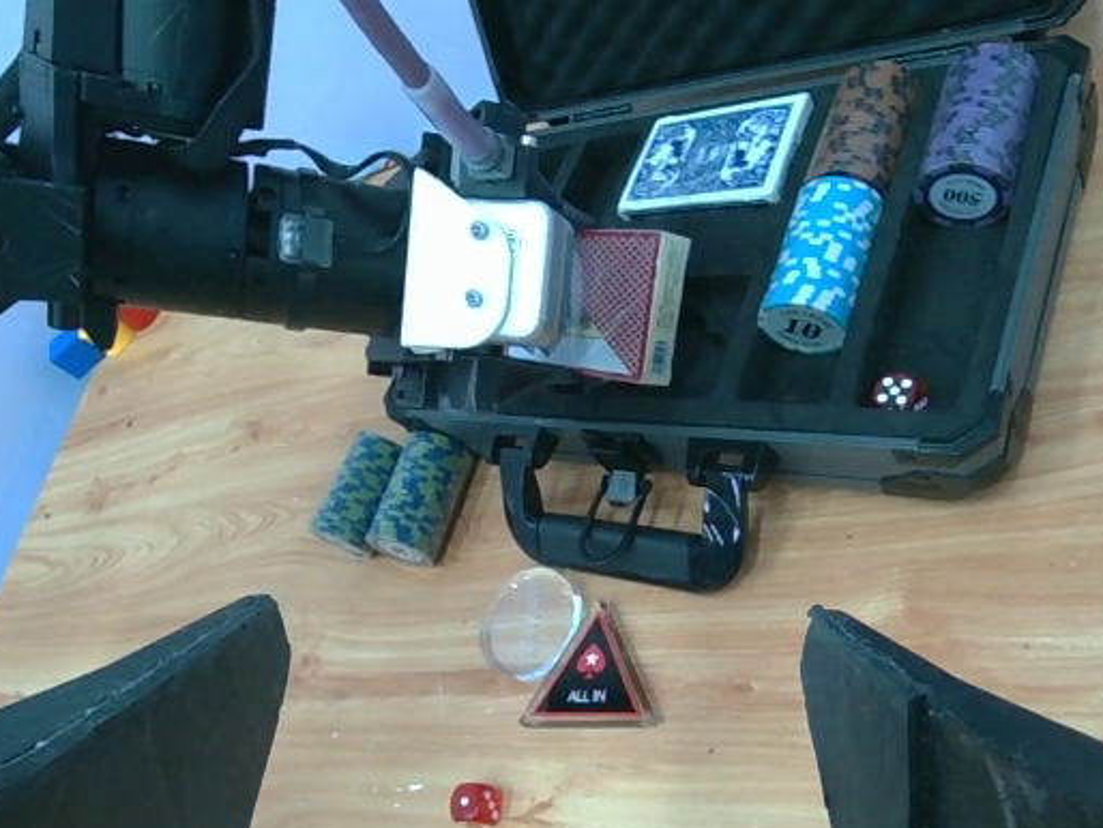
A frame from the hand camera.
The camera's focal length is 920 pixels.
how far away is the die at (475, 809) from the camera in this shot The die at (475, 809) has a depth from the camera of 0.415 meters.
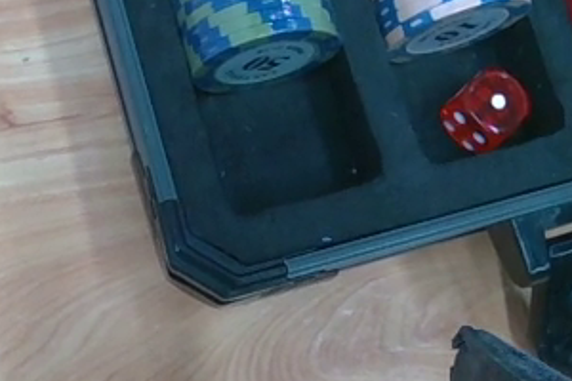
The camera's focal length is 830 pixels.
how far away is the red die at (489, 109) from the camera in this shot The red die at (489, 109) has a depth from the camera of 0.220 meters.
